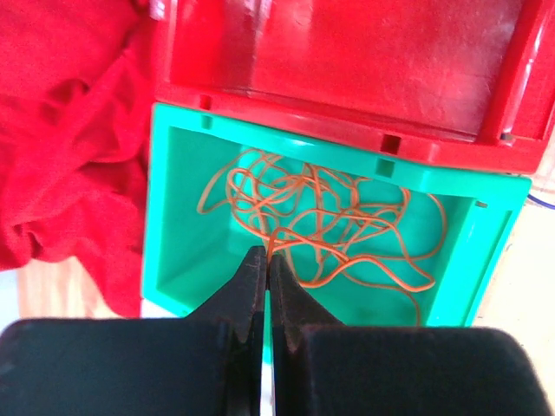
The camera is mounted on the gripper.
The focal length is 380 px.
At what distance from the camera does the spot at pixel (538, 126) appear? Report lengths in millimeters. Close to 156 mm.
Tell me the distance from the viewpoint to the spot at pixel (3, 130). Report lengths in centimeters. The depth is 27.0 cm.
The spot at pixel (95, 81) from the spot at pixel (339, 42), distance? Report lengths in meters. They're about 0.164 m apart.
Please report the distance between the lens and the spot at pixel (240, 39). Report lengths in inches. 8.9 in from the camera.
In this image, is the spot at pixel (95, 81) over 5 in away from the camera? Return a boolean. true
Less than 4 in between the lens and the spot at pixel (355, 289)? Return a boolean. false
